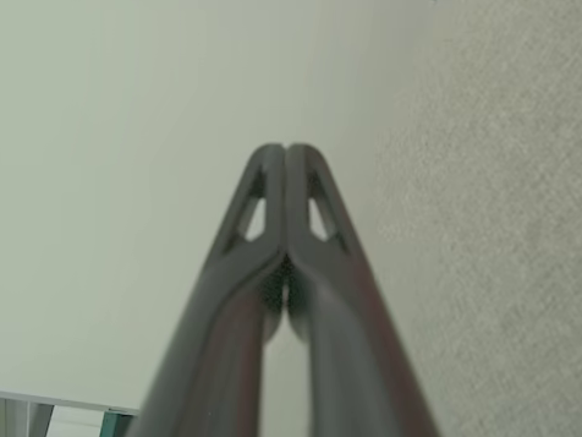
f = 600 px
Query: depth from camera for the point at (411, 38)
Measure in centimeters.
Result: From where the picture was taken, the point at (411, 38) is about 71 centimeters away.
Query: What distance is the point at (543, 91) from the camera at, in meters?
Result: The distance from the camera to the point at (543, 91) is 0.23 meters.
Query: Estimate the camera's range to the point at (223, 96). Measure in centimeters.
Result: The point at (223, 96) has a depth from the camera of 77 centimeters.
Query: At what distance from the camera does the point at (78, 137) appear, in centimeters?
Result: From the viewpoint of this photo, the point at (78, 137) is 81 centimeters away.
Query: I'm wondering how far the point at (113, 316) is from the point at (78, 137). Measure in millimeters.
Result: Taking depth into account, the point at (78, 137) and the point at (113, 316) are 378 millimeters apart.
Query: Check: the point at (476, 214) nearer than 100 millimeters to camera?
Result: no
